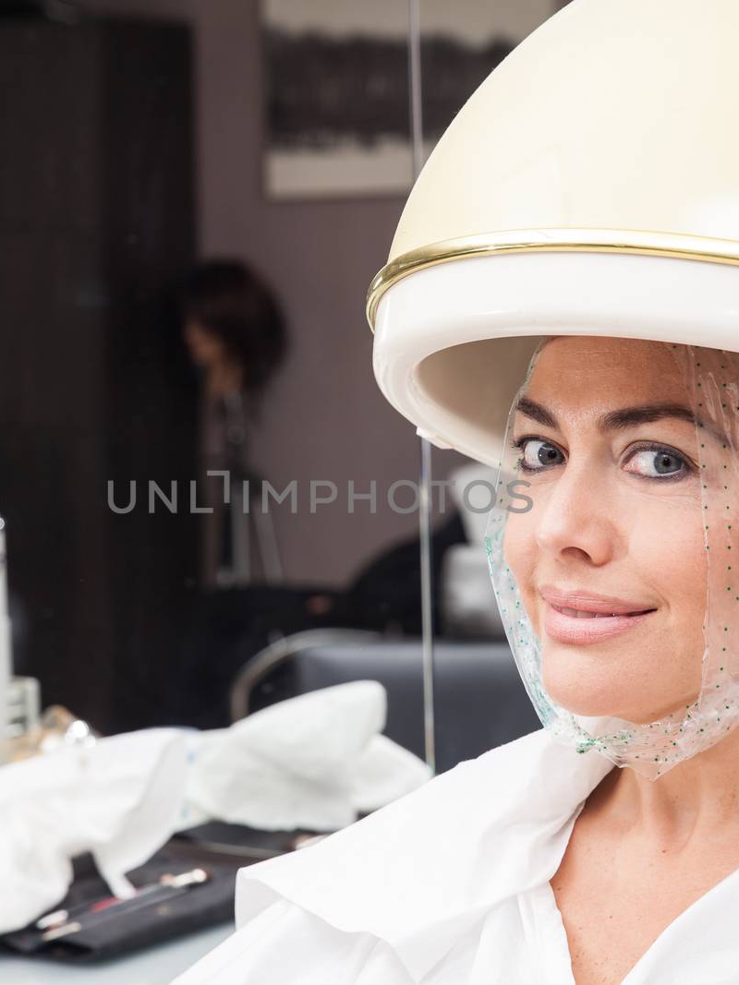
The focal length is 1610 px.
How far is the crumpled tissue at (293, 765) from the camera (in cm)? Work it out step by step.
Edges: (184, 826), (400, 745)
Real size: about 27.2 cm
Size in the image = sqrt((400 - 184)^2 + (826 - 745)^2) = 231 px
Depth = focal length * real size / size in the image = 1610 * 27.2 / 231 = 189.6 cm
